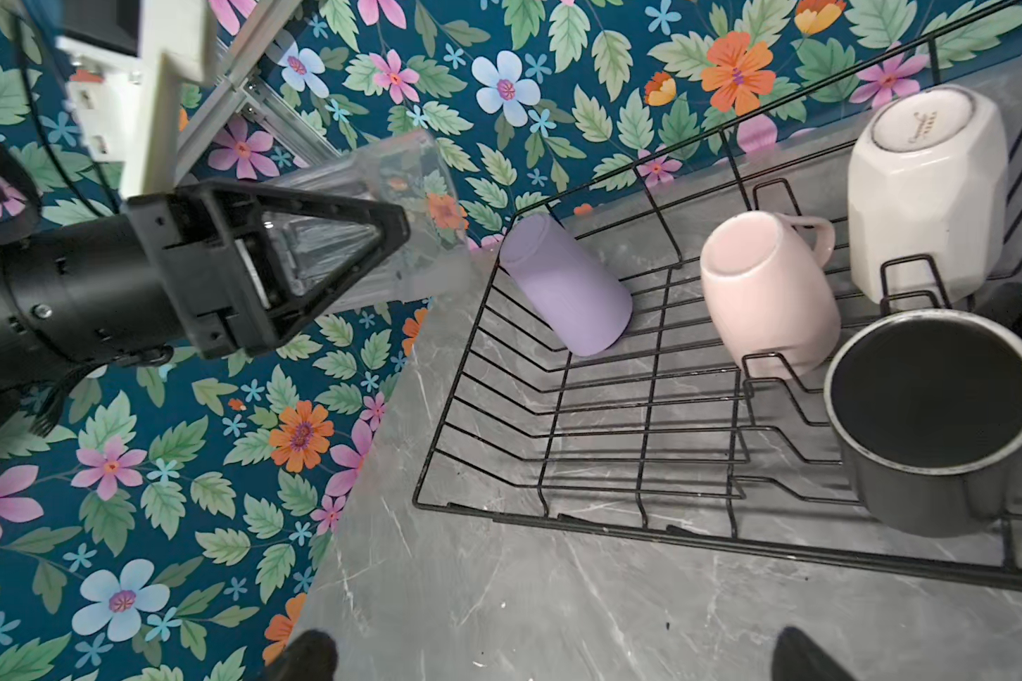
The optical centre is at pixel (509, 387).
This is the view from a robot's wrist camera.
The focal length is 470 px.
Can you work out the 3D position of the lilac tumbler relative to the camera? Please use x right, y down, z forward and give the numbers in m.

(0.035, -0.070, 0.455)

